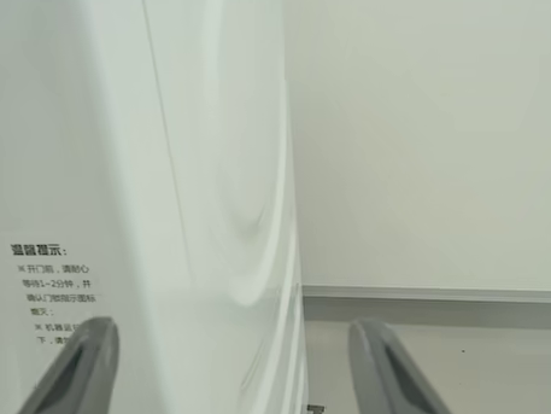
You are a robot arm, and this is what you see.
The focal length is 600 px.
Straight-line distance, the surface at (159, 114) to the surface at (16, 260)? Close to 7.4 cm.
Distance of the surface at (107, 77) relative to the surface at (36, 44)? Around 2.2 cm.
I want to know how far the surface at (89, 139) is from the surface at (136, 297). Best guess: 5.8 cm.
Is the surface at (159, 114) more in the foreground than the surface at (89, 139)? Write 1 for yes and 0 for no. 0
